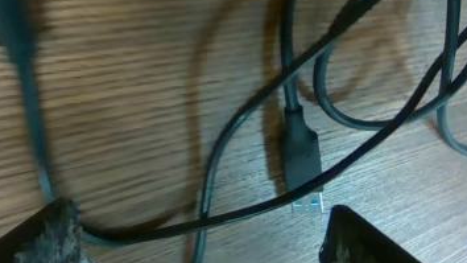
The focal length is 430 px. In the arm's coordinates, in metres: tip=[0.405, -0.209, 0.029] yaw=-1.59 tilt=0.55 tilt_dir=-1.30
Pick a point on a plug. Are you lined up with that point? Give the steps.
Plug: at (300, 144)
Going straight down, the gripper lands at: (135, 148)
Offset right in the image ≈ 0.062 m
Offset up in the image ≈ -0.012 m
Image right, in the arm's axes = (cos(yaw), sin(yaw)) = (cos(-1.59), sin(-1.59)) = (-0.019, -1.000)
Image up, in the arm's axes = (-sin(yaw), cos(yaw)) = (1.000, -0.019)
Move = offset right × image right + offset up × image up = 0.062 × (-0.019, -1.000) + (-0.012) × (1.000, -0.019) = (-0.013, -0.062) m
New position = tip + move = (0.405, -0.209) + (-0.013, -0.062) = (0.392, -0.271) m
Length of the move = √((-0.013)² + (-0.062)²) = 0.063 m
Lined up (within 0.02 m)? 0.063 ≥ 0.02, so no
